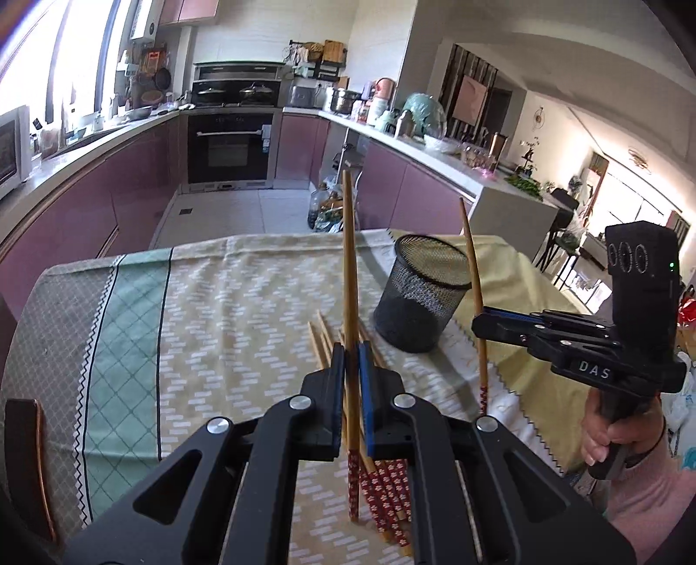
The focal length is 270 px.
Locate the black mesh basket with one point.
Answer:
(419, 295)

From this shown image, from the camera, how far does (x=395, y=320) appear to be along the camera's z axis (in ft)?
0.878

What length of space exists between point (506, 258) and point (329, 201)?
135.2cm

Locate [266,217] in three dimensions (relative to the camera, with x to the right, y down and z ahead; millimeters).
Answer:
(-636, -488, 1939)

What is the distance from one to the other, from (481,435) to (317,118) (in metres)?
2.524

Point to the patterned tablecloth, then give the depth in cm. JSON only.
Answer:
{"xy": [208, 330], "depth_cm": 24.1}

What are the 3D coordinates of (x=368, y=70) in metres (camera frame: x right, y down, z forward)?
(0.161, -1.864, 1.811)

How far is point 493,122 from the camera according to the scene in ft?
10.906

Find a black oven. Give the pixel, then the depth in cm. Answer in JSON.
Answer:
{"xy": [230, 147], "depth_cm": 196.6}

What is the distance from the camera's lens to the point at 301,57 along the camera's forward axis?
1.966 m

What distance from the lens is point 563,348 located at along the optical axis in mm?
113

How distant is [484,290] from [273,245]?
13.25 inches

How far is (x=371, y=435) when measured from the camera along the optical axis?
70 millimetres

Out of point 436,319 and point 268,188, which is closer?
point 436,319

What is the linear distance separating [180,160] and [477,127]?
12.790 ft

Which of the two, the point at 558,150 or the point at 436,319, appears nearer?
the point at 436,319

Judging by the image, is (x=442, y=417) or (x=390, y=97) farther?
(x=390, y=97)

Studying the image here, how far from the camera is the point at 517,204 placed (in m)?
0.798

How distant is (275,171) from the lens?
7.510 feet

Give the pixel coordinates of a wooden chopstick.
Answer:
[349, 277]

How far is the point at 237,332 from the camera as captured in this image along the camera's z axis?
25.0 centimetres
